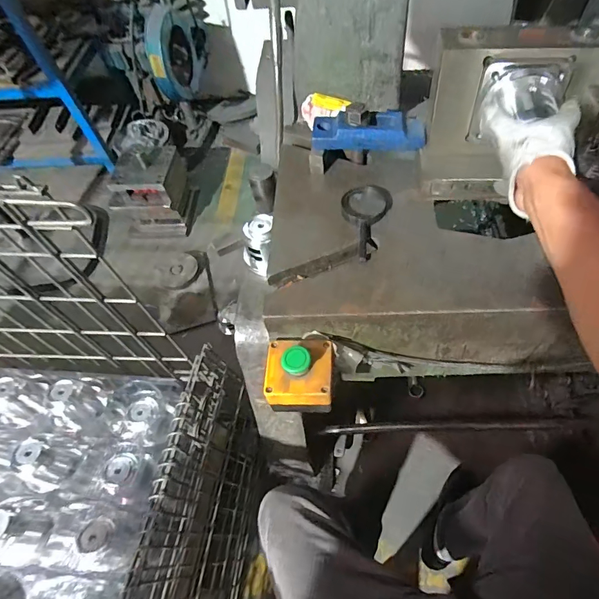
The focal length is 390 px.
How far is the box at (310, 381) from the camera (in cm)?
47.7
